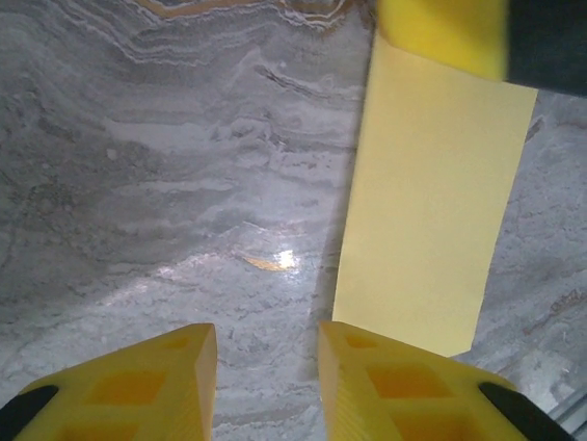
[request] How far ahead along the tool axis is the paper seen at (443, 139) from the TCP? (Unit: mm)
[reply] That'd be 81mm.
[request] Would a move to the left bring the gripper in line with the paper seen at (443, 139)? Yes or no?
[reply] No
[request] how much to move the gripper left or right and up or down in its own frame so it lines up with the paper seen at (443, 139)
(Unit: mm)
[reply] It's 68mm to the right and 23mm up.
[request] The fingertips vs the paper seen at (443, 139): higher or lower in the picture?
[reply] In the picture, the fingertips appear lower than the paper seen at (443, 139).
